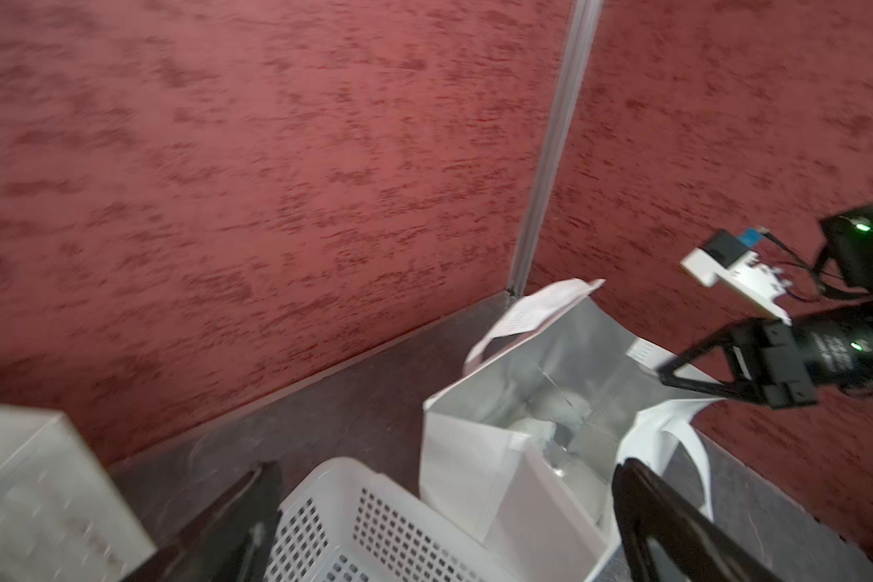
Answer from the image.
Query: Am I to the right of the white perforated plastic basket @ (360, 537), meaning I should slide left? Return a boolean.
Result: True
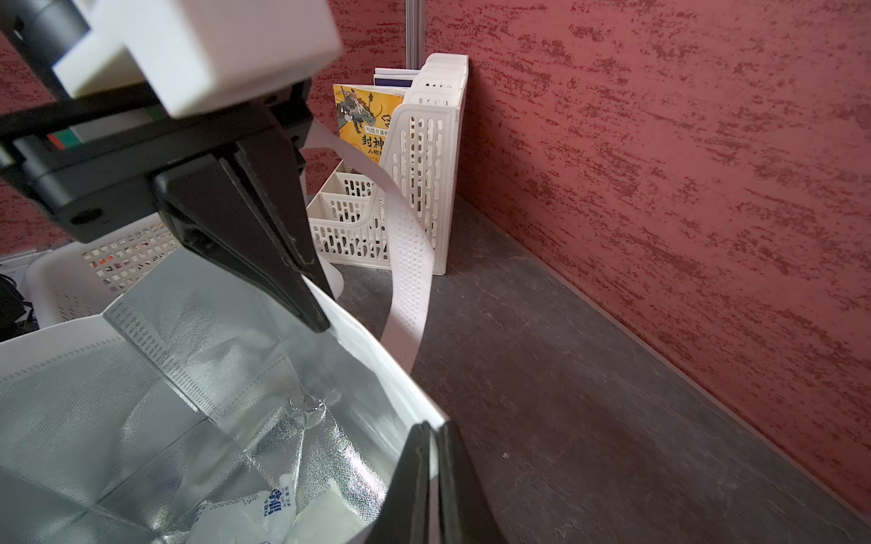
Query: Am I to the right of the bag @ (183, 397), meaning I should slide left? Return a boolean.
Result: True
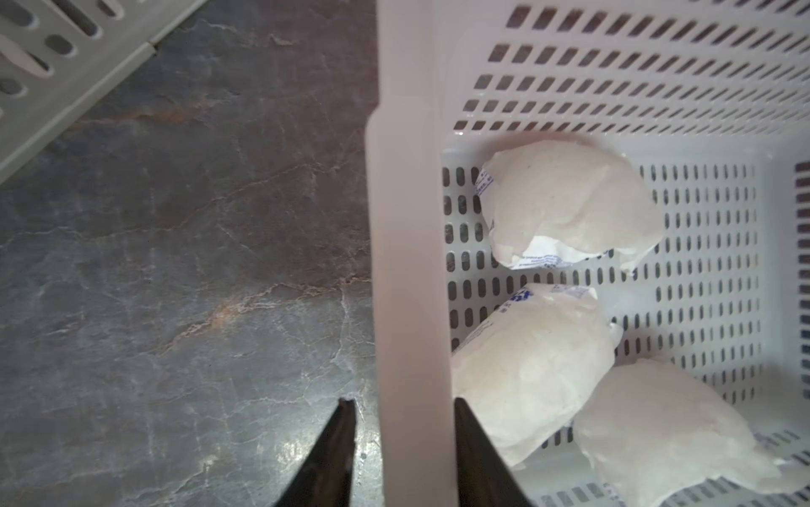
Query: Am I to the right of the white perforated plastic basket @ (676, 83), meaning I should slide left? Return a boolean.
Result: False
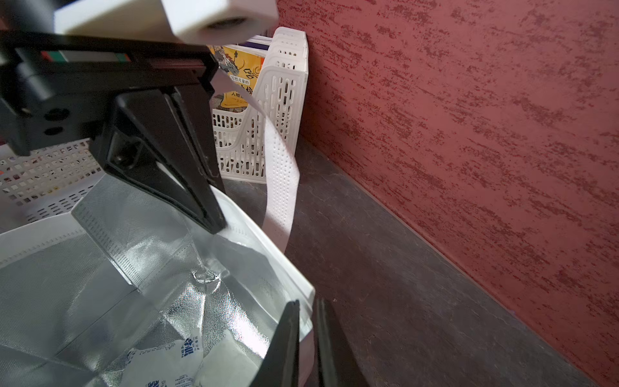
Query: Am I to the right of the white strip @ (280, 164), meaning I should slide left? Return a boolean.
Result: True
